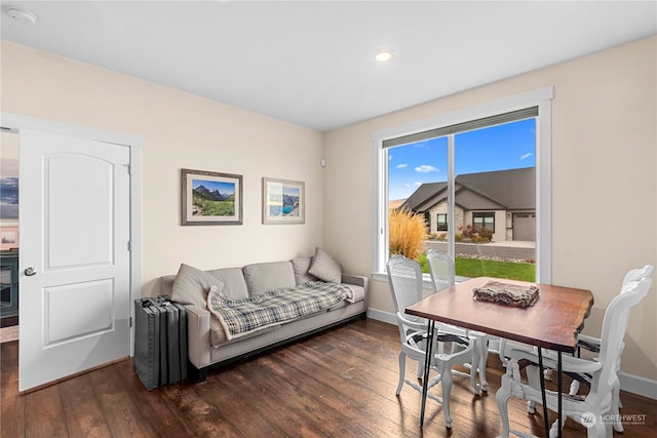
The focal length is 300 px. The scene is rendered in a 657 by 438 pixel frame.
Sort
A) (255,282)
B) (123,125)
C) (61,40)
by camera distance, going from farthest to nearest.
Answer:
(255,282), (123,125), (61,40)

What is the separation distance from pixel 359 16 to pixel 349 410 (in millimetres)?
2717

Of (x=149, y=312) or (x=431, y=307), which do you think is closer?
(x=431, y=307)

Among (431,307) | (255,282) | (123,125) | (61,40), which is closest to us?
(431,307)

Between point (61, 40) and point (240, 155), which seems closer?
point (61, 40)

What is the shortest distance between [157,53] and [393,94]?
2.30 m

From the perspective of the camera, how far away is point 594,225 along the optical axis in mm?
2531

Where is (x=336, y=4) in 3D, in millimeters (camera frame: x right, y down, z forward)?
(49, -1367, 1936)

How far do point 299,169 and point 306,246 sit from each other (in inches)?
45.6

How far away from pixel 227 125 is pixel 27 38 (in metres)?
1.75

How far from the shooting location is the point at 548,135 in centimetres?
275

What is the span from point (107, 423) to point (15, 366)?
1560 millimetres

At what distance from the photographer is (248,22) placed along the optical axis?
83.4 inches

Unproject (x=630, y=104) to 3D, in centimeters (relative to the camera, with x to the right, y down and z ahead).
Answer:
(236, -90, 237)

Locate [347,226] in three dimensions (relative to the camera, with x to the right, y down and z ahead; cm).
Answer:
(28, 11, 446)

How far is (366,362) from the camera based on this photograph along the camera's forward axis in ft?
9.37

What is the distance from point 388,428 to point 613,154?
107 inches

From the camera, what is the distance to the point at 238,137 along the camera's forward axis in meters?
3.79

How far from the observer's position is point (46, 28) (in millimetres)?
2189

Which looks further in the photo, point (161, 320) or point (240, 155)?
point (240, 155)

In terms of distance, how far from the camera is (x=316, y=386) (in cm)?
246

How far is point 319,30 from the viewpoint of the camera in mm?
2201

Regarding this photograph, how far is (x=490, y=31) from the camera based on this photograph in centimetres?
222
